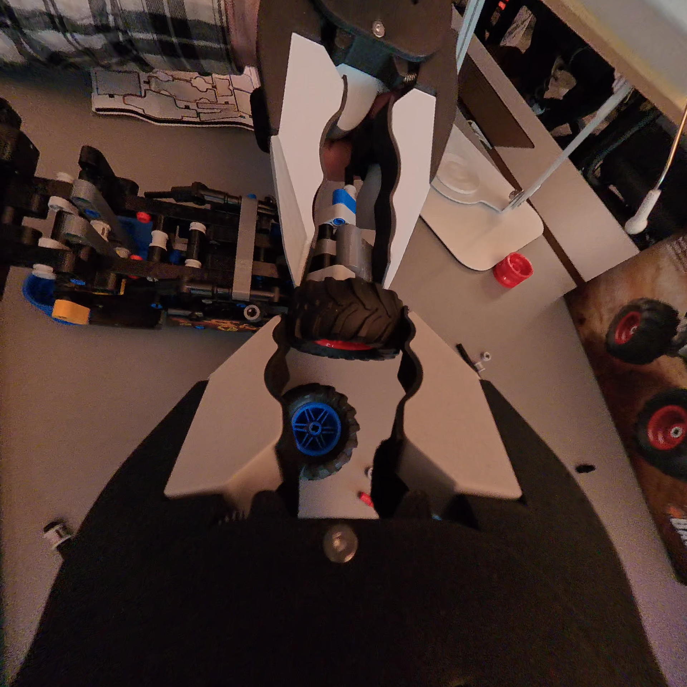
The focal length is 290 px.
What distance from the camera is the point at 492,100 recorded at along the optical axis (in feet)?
1.511

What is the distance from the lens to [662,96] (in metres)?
0.176

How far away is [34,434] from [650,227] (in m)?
1.570

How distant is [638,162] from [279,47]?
4.845 ft

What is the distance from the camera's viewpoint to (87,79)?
24.5 cm

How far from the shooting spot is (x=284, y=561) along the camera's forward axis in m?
0.047

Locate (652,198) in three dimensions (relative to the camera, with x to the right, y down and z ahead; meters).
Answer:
(0.190, -0.089, 0.177)

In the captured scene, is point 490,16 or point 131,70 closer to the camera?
point 131,70

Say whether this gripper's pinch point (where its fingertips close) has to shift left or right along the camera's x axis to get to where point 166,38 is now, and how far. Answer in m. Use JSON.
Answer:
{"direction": "left", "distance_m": 0.119}

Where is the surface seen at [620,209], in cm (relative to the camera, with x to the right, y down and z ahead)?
(107.6, -51.9, 112.0)

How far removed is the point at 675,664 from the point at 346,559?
1.087 ft

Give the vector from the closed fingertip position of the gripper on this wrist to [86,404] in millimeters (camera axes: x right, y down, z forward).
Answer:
(-144, 49, 9)

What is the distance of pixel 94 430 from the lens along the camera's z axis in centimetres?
15.8

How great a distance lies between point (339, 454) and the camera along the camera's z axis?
0.165 meters

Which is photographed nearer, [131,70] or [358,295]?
[358,295]

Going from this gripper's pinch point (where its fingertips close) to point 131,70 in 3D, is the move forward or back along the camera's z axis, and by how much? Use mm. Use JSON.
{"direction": "forward", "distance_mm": 99}

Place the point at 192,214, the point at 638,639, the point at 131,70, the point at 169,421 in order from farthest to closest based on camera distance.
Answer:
the point at 131,70
the point at 192,214
the point at 169,421
the point at 638,639

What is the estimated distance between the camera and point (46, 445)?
15.0 cm

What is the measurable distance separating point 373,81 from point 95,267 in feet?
0.541

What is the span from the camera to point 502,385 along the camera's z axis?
250 millimetres

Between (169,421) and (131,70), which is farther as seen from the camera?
(131,70)

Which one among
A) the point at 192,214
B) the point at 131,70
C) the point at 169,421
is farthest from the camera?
the point at 131,70

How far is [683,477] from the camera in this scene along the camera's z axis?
22.3 centimetres

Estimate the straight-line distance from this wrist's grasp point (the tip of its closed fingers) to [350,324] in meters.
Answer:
0.040

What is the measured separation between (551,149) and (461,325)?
0.410 m

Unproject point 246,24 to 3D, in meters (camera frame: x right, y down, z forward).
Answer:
(-0.060, -0.196, 0.177)

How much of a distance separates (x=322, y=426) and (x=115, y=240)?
0.148m
